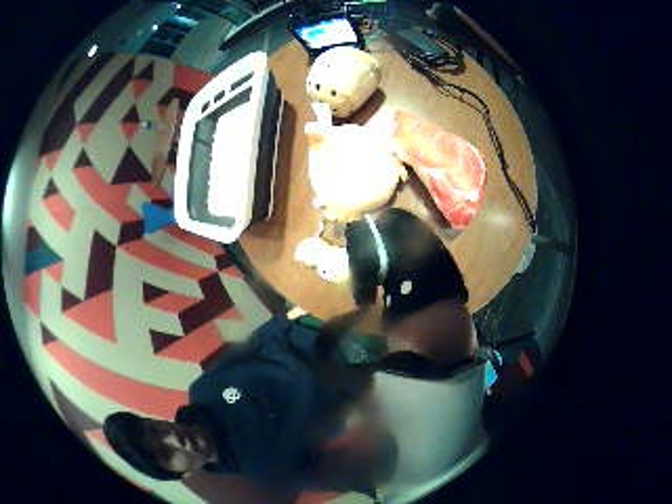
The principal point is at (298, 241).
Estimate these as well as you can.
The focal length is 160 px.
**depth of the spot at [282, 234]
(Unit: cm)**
Around 35.6 cm.

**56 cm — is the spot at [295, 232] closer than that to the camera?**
yes

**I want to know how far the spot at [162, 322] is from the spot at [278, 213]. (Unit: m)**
It comes to 1.492 m.

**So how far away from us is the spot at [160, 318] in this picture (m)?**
Close to 1.038 m.

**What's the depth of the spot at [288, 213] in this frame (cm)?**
I'd estimate 33.9 cm.

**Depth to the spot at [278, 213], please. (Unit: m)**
It's 0.354 m away.

